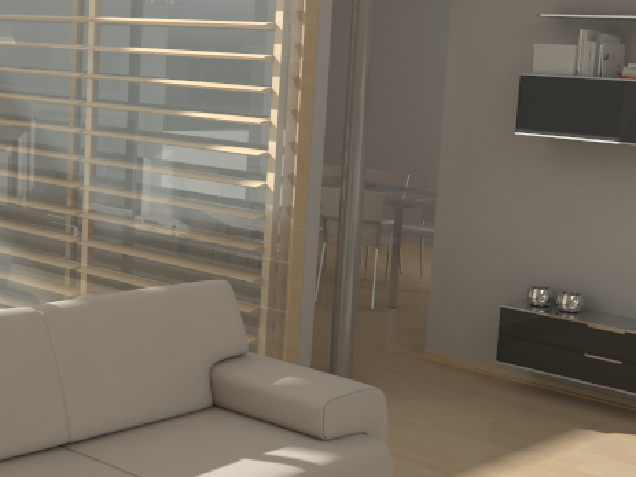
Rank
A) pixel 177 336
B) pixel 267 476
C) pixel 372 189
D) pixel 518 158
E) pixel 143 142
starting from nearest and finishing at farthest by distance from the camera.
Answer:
pixel 267 476 → pixel 177 336 → pixel 143 142 → pixel 518 158 → pixel 372 189

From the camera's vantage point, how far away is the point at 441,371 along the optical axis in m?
6.78

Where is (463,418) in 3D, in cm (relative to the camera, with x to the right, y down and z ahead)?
(70, 87, 590)

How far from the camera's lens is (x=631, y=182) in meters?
6.20

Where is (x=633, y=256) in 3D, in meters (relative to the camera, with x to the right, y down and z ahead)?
(1.60, 0.09, 6.22)

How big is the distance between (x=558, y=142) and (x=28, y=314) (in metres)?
3.51

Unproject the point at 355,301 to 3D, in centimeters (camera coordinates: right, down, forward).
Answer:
(19, 33, 632)

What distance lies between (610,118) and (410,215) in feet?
19.2

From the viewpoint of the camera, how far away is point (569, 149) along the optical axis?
6.41 m

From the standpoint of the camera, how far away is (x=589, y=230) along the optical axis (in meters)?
6.37

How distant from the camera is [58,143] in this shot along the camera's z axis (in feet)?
15.7

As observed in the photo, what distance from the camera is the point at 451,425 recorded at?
18.9 ft

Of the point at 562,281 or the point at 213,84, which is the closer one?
the point at 213,84

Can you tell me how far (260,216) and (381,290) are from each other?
3459mm

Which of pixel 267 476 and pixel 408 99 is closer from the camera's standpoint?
pixel 267 476

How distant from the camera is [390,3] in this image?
38.4ft

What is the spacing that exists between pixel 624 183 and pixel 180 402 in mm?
3013

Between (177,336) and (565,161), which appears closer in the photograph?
(177,336)

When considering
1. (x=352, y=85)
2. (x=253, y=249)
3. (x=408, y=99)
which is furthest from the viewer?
(x=408, y=99)

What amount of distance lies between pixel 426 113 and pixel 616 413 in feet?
19.0

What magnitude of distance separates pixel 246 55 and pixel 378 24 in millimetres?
6480

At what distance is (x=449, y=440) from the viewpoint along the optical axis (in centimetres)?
553

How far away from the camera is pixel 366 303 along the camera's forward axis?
28.2ft
